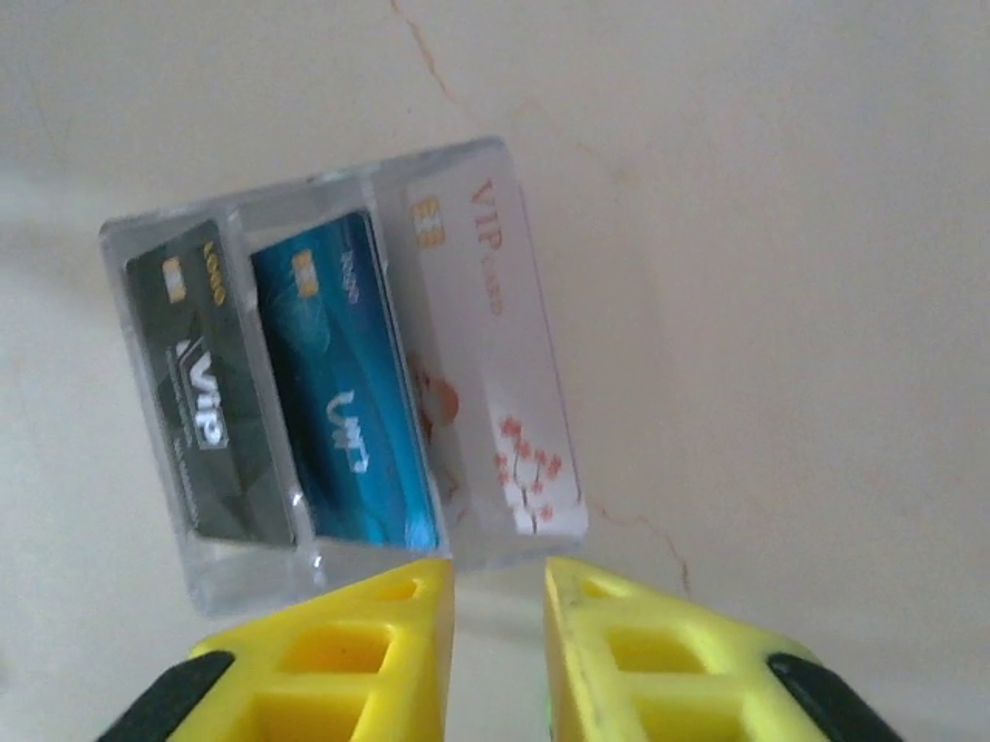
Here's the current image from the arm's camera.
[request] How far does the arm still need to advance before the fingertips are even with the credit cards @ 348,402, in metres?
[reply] 0.064 m
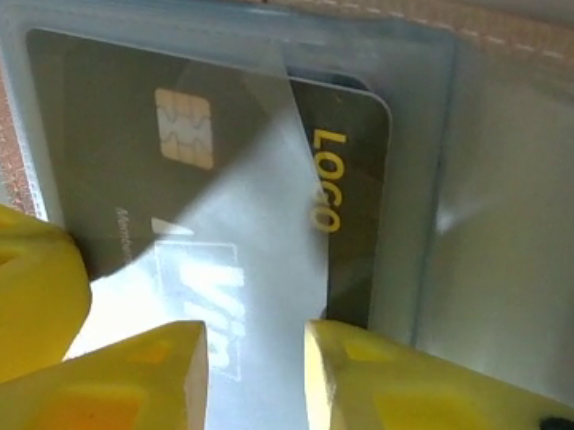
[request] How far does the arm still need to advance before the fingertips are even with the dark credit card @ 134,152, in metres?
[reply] 0.011 m
